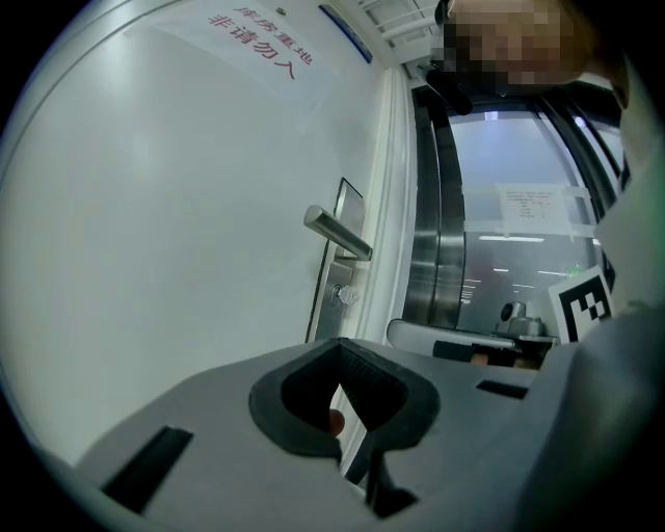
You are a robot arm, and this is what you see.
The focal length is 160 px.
sensor-to-surface at column 340, row 307 distance (inches):
11
nearer to lens (the surface at column 313, row 154 / the surface at column 377, row 221):
surface at column 313, row 154
farther item, the surface at column 428, row 284 vs the surface at column 200, row 337:
surface at column 428, row 284
deeper object, the surface at column 424, row 215 vs the surface at column 378, row 321:
surface at column 424, row 215
Euclidean distance the surface at column 424, row 215 to the surface at column 313, row 154 (inches):
20
